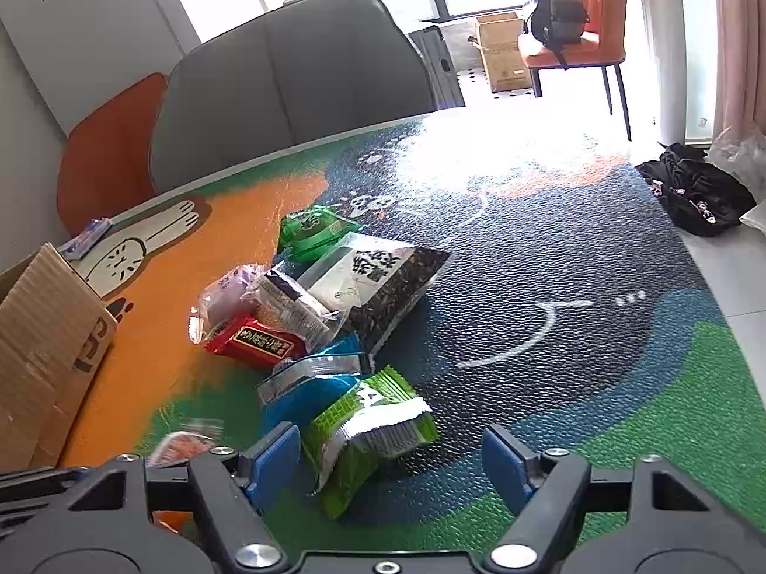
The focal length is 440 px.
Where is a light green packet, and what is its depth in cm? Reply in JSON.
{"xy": [379, 419], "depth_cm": 16.6}
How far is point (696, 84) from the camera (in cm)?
116.2
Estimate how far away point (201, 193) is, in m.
0.463
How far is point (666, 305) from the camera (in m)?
0.185
